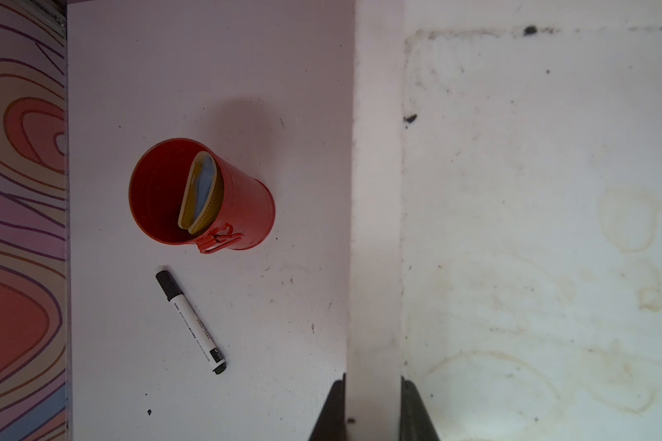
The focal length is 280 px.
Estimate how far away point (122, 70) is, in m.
0.395
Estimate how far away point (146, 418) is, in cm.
36.0
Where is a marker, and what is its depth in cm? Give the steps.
Location: (175, 297)
Opposite edges: (159, 271), (222, 371)
Size in the image = √((222 − 159)² + (371 − 271)²) = 118 px
Physical size ≈ 14.8 cm
Depth = focal length × physical size ÷ size in the image = 280 × 14.8 ÷ 118 = 35.1 cm
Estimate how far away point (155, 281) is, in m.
0.370
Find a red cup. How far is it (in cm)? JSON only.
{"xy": [241, 227], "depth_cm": 29.3}
